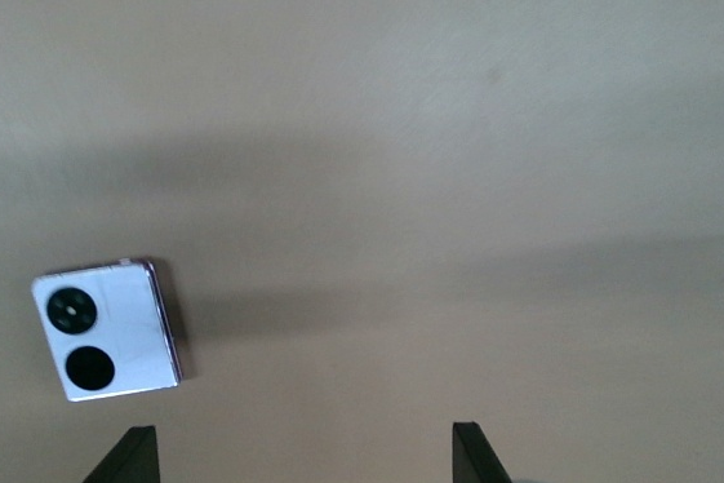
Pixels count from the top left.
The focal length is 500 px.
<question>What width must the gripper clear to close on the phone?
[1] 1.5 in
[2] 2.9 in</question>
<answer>[2] 2.9 in</answer>
